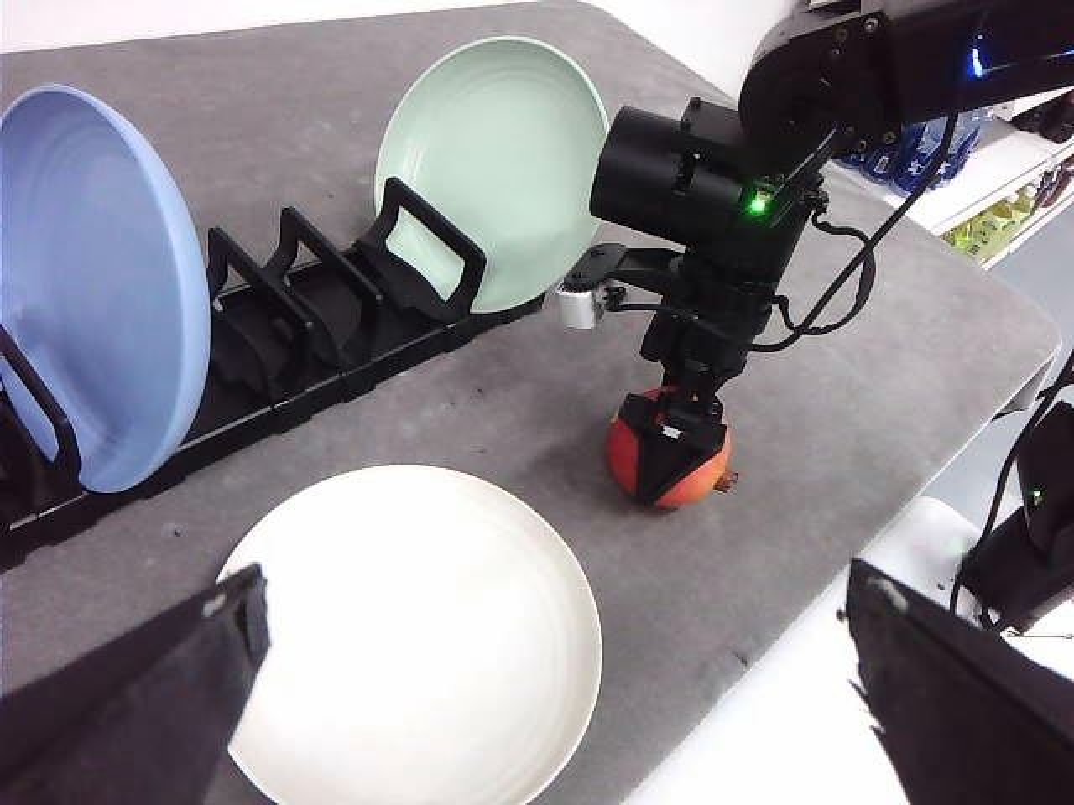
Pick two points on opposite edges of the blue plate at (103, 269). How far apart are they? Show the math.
Physical span: about 19.1 cm
Edge pixels: (104, 104), (104, 490)
Span in the image = 490 - 104 = 386 px
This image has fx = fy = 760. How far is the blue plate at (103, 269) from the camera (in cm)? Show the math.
Distance from the camera = focal length * physical span / span in the image = 760 * 19.1 / 386 = 37.6 cm
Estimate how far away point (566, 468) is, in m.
0.528
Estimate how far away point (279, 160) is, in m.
0.675
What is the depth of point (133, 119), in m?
0.659
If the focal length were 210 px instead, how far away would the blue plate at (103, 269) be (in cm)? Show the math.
Distance from the camera = focal length * physical span / span in the image = 210 * 19.1 / 386 = 10.4 cm
